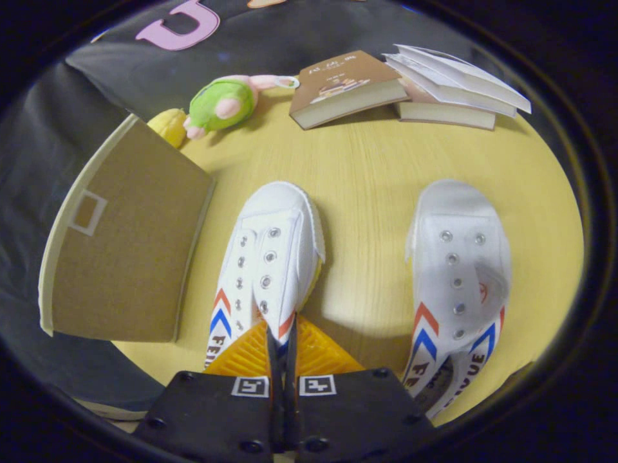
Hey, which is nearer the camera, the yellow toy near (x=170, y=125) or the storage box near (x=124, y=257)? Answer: storage box
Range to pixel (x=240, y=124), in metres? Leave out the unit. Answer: 0.334
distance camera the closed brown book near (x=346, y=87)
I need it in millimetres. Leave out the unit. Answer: 202
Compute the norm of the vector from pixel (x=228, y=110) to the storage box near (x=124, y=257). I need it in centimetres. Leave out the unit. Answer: 27.2
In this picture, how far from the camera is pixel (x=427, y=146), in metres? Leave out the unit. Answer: 0.197
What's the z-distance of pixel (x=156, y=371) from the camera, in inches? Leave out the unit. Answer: 7.4
